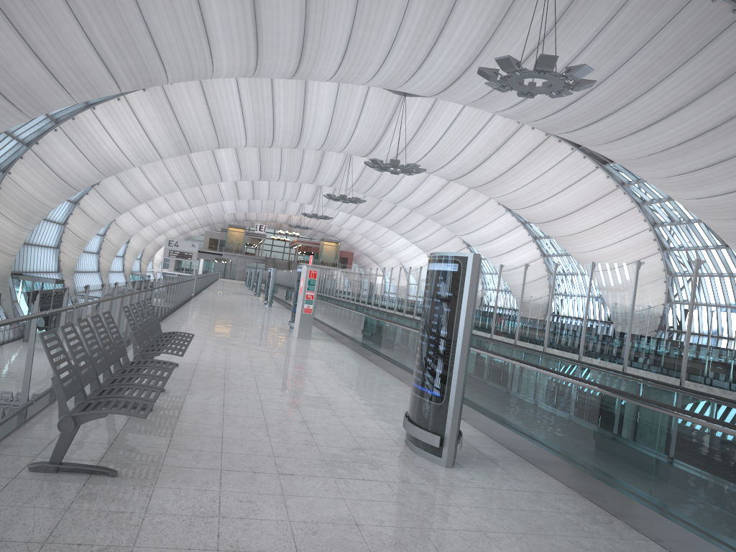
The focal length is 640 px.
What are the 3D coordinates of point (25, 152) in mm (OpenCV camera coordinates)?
(-21041, -7573, 39159)

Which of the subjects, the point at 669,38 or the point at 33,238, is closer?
the point at 669,38

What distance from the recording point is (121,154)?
4308cm

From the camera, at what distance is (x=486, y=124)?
4329 centimetres

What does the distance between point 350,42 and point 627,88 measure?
12607 mm

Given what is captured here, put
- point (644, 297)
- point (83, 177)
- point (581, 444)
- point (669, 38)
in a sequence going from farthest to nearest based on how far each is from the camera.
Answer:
point (83, 177), point (669, 38), point (644, 297), point (581, 444)

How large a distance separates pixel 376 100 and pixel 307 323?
1135 inches

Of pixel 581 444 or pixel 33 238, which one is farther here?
pixel 33 238

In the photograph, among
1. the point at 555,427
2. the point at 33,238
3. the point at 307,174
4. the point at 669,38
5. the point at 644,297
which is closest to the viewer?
the point at 555,427

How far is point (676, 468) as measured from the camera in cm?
437

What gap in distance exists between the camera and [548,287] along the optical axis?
9.58 meters

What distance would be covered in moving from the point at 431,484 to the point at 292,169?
59879mm

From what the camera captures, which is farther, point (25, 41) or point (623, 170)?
point (623, 170)

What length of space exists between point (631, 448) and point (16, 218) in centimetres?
4532

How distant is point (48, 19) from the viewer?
22965 mm

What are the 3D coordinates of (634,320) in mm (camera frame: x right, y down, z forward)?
(3119, 526, 7466)

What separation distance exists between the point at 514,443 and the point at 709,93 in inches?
1072

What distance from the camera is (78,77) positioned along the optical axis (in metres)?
26.2

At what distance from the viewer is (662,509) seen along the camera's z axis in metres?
4.44

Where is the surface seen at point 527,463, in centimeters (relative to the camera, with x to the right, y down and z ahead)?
(153, 179, 610)

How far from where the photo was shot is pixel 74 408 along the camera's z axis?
4159mm

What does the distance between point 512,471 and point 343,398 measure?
3.03 m

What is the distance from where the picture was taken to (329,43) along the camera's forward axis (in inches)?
1078
